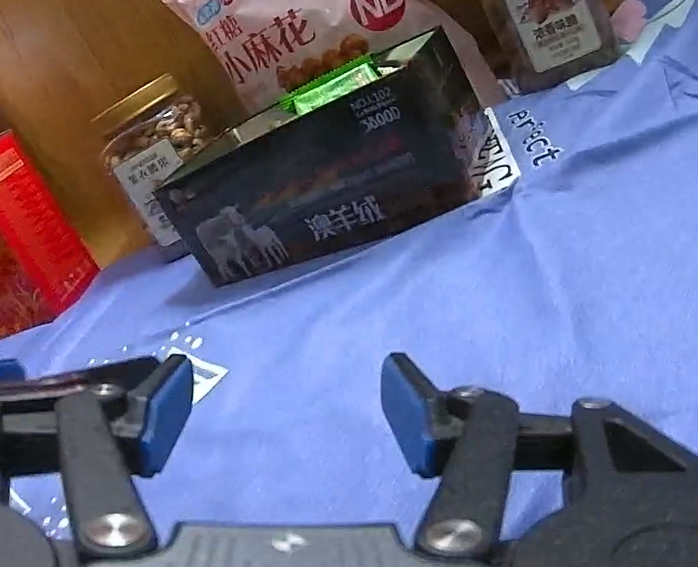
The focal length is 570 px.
Checking: how far is the point at 187,284 from my camera right now? Use a full sentence. -> The point at 187,284 sits 42.4 cm from the camera.
Checking: how far is the point at 114,270 from my camera right now? Use a full sentence. -> The point at 114,270 sits 55.0 cm from the camera.
Checking: how far is the point at 149,31 from my camera right now? Use a full sentence. -> The point at 149,31 sits 45.5 cm from the camera.
